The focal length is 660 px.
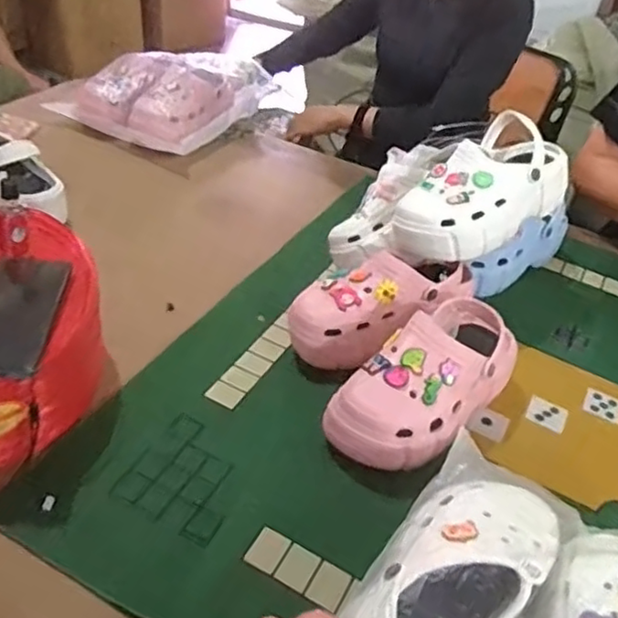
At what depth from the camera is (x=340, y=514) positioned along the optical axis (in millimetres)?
646

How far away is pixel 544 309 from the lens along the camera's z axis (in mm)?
965

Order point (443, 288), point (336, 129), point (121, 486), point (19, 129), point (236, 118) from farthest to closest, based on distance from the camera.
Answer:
point (336, 129)
point (236, 118)
point (19, 129)
point (443, 288)
point (121, 486)

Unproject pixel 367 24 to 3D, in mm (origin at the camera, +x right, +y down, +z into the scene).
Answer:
(143, -691, 1605)

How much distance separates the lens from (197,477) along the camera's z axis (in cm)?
67.0

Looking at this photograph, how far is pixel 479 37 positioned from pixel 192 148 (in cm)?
63.0

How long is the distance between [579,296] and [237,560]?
2.219 feet

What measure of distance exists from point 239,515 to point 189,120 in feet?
2.655

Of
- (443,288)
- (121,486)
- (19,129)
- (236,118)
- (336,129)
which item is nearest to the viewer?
(121,486)

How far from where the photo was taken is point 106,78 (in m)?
1.225

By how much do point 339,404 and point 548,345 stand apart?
1.252 ft

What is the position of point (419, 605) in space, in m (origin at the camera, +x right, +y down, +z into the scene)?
(0.078, 0.211, 0.470)

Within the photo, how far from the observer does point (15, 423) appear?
2.056 feet

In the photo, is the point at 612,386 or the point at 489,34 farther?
the point at 489,34

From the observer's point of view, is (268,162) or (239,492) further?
(268,162)

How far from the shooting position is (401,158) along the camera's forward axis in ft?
3.074

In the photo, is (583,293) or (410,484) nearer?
(410,484)

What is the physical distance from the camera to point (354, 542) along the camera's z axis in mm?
623

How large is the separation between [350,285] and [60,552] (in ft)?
1.383

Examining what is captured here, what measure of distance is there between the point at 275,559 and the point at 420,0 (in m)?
1.212

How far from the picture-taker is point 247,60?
1.406 m

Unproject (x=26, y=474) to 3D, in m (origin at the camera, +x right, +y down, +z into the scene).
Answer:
(-0.271, 0.159, 0.635)

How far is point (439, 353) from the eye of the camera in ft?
2.288
